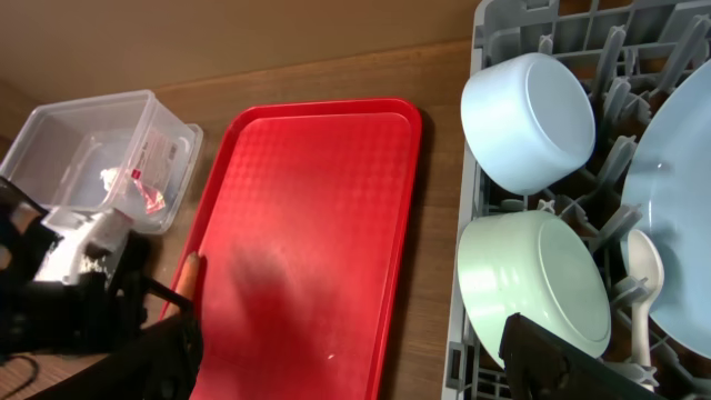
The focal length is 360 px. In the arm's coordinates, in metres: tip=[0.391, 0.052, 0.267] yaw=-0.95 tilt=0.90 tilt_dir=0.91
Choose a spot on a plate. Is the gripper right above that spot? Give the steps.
Plate: pixel (678, 211)
Spot straight below the gripper: (454, 354)
Offset right in the picture ≈ 0.177 m
Offset up in the picture ≈ 0.094 m
Picture right, in the arm's axes = (cos(yaw), sin(yaw)) = (cos(-0.95), sin(-0.95)) = (0.582, -0.813)
Picture up, in the arm's axes = (-sin(yaw), cos(yaw)) = (0.813, 0.582)
Move = offset right × picture right + offset up × picture up = 0.177 × (0.582, -0.813) + 0.094 × (0.813, 0.582) = (0.179, -0.089) m
Goal = tip + move = (0.391, 0.052) + (0.179, -0.089) = (0.570, -0.037) m
Length of the move = √(0.179² + (-0.089)²) = 0.200 m
Lined up (within 0.02 m)? 0.200 ≥ 0.02, so no
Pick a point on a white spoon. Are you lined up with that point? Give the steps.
White spoon: pixel (644, 261)
Spot straight below the gripper: (454, 354)
Offset right in the picture ≈ 0.143 m
Offset up in the picture ≈ 0.057 m
Picture right, in the arm's axes = (cos(yaw), sin(yaw)) = (cos(-0.95), sin(-0.95)) = (0.582, -0.813)
Picture up, in the arm's axes = (-sin(yaw), cos(yaw)) = (0.813, 0.582)
Move = offset right × picture right + offset up × picture up = 0.143 × (0.582, -0.813) + 0.057 × (0.813, 0.582) = (0.130, -0.083) m
Goal = tip + move = (0.391, 0.052) + (0.130, -0.083) = (0.521, -0.031) m
Length of the move = √(0.130² + (-0.083)²) = 0.154 m
Lined up (within 0.02 m)? 0.154 ≥ 0.02, so no
